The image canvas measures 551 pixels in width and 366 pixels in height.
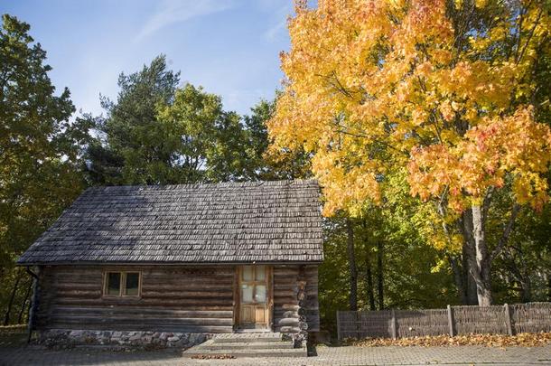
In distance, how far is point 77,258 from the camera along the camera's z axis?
15.8m

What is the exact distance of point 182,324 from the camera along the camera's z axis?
1548cm

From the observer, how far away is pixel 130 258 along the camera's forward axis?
15648mm

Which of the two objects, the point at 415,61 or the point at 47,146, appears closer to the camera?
the point at 415,61

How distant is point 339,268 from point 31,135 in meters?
20.3

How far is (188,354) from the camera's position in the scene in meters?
13.4

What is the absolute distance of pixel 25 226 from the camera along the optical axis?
77.9 feet

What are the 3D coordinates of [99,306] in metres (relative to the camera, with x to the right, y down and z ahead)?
(-7.05, 4.97, 16.05)

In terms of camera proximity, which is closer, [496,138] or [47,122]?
[496,138]

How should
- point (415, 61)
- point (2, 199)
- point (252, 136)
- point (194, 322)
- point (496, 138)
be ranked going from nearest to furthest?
1. point (496, 138)
2. point (415, 61)
3. point (194, 322)
4. point (2, 199)
5. point (252, 136)

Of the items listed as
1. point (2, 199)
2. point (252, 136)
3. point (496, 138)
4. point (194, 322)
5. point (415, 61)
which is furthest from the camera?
point (252, 136)

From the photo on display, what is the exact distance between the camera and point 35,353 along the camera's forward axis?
47.1ft

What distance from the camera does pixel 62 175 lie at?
25.1 meters

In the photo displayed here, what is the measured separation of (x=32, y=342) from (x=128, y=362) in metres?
5.88

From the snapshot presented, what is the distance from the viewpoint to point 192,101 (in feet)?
106

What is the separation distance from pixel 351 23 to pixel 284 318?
10.9 meters

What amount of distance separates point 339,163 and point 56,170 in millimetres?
18731

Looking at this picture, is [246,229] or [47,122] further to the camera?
[47,122]

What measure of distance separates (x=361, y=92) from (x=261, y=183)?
716 centimetres

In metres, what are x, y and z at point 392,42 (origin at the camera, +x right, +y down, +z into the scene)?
(3.62, -4.34, 12.39)

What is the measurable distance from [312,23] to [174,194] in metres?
10.2

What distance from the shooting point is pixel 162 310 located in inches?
619

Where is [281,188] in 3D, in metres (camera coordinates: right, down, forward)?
(0.28, 0.26, 18.92)
